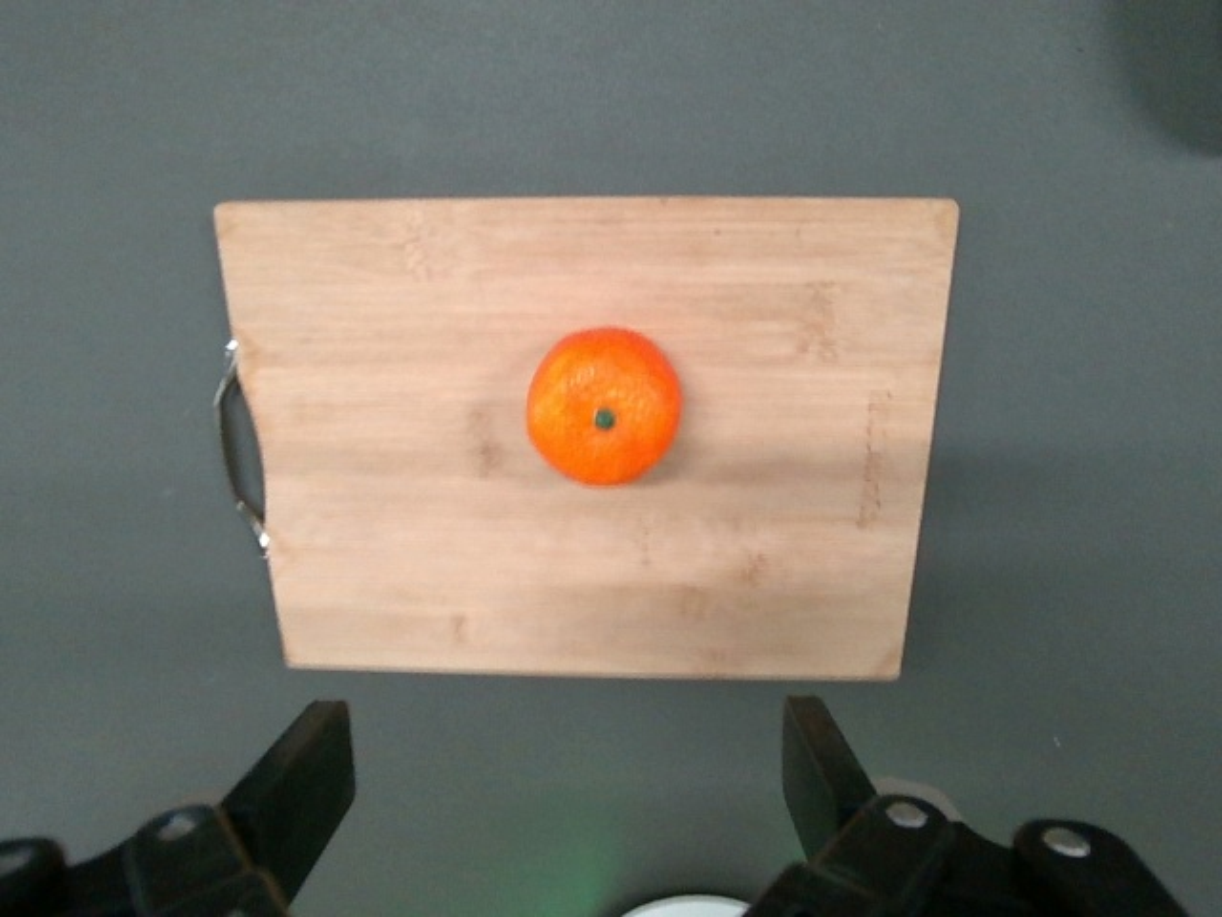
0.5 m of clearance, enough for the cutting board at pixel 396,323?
yes

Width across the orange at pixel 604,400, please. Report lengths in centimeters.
roughly 6.2 cm

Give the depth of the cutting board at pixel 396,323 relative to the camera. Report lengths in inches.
roughly 13.5 in

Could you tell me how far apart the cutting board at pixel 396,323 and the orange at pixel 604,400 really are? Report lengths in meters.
roughly 0.116 m

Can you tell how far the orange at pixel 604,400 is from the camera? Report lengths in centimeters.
roughly 29.3 cm

